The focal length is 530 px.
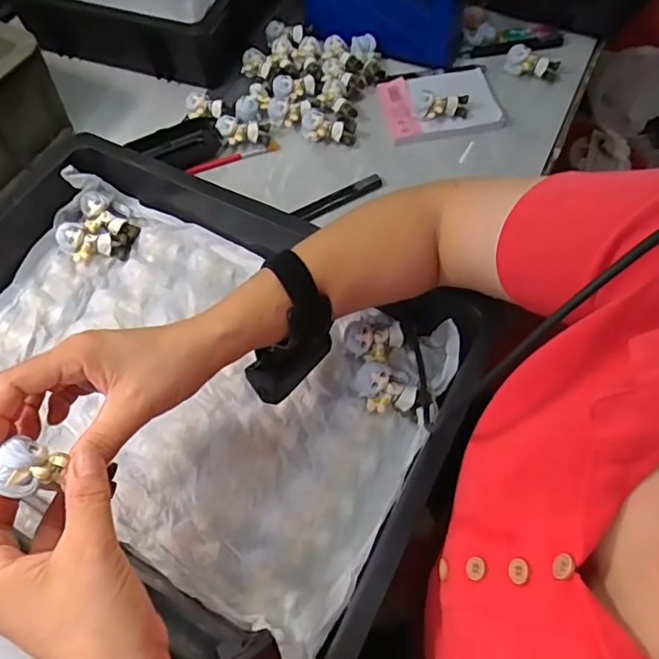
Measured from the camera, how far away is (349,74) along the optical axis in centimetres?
56.5

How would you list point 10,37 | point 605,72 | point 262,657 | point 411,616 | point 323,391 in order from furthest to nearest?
1. point 605,72
2. point 411,616
3. point 10,37
4. point 323,391
5. point 262,657

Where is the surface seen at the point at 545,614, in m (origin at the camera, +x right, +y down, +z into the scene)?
(0.096, 0.126, 0.236)

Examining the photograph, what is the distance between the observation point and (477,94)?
54.5 cm

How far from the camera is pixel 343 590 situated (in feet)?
1.120

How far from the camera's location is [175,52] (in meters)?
0.586

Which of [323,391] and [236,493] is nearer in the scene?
[236,493]

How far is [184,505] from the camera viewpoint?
40.7cm

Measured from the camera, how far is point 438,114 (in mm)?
544

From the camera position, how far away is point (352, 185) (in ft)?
1.805

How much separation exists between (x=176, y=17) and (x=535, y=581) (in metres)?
0.586

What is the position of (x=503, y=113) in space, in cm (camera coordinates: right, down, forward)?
(18.0, -22.4, 55.3)

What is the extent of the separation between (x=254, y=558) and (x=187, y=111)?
1.595 ft

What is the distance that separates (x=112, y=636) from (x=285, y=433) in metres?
0.218

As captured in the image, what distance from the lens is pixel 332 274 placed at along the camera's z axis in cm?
35.9

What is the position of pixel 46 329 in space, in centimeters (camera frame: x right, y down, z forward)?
(-25.6, 0.0, 48.0)

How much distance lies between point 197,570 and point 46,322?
264mm

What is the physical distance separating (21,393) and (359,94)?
0.457 meters

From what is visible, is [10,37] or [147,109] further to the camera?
[147,109]

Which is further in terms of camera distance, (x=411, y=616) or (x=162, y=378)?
(x=411, y=616)

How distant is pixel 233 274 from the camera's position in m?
0.497

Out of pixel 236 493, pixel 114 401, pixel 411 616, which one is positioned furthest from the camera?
pixel 411 616

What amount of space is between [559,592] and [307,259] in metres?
0.238
